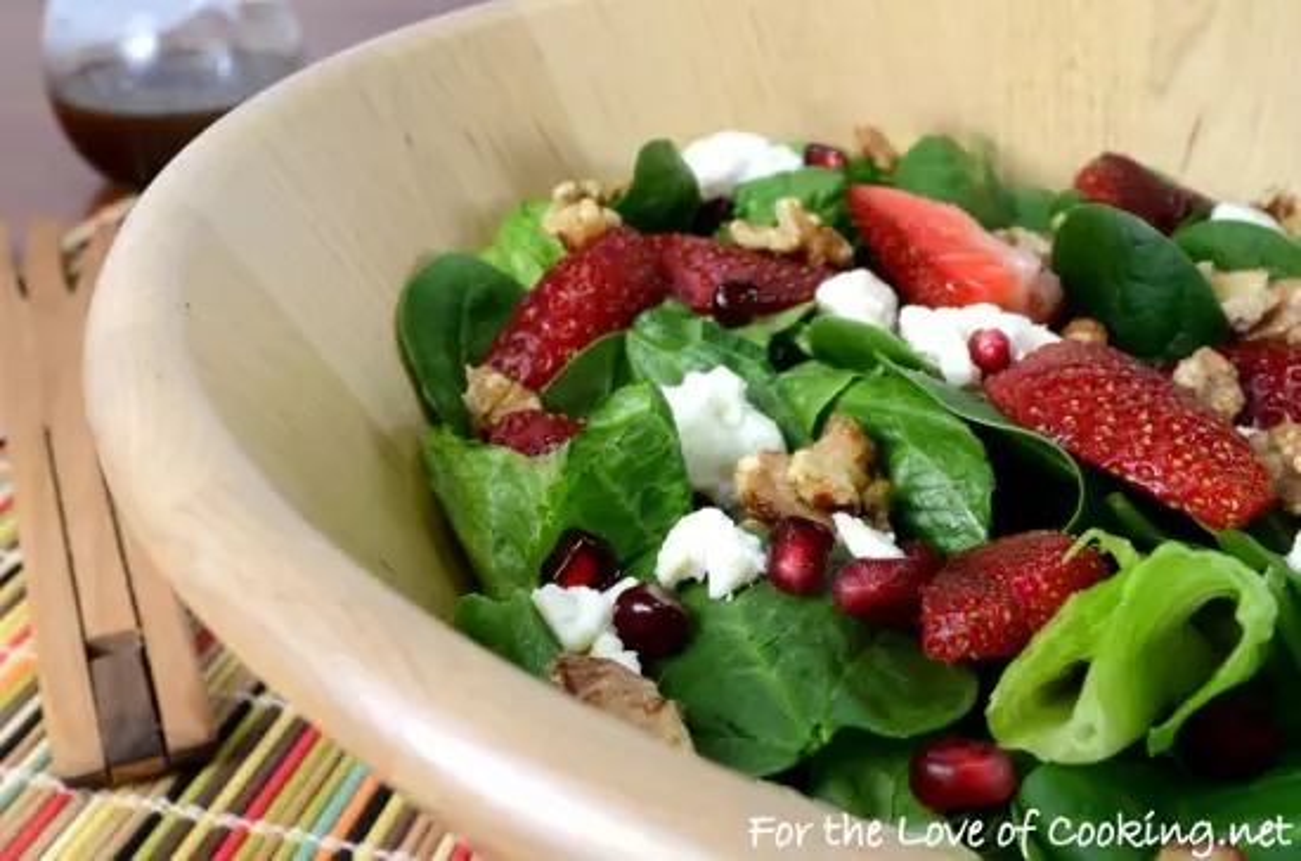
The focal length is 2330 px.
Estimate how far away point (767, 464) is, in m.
0.313
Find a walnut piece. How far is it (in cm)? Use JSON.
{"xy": [623, 696], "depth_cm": 26.5}
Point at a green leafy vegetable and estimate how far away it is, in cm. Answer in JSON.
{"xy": [800, 680], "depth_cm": 27.8}
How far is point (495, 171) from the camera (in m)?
0.375
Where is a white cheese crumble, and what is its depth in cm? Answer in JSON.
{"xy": [956, 334], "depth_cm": 33.4}
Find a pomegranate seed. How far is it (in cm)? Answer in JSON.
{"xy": [961, 774], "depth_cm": 26.7}
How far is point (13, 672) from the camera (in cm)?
35.0
